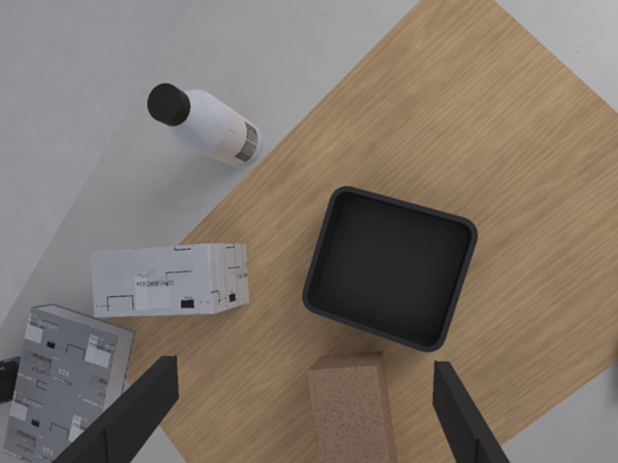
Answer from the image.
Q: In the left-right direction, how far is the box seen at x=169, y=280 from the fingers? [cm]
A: The lateral offset of the box seen at x=169, y=280 from the gripper fingertips is 14.8 centimetres left.
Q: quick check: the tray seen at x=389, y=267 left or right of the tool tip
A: Relative to the gripper, the tray seen at x=389, y=267 is on the right.
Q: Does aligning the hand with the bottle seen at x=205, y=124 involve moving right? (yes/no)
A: no
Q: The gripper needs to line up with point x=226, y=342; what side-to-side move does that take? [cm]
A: The off-center distance of point x=226, y=342 from the gripper centerline is 11.5 centimetres left.
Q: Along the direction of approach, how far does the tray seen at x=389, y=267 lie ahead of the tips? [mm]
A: Projected onto the approach axis, the distance from the fingertips to the tray seen at x=389, y=267 comes to 296 millimetres.
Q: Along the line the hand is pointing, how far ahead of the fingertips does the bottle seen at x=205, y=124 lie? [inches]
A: In the pointing direction, the distance still to close between the jaws and the bottle seen at x=205, y=124 is 9.6 inches.
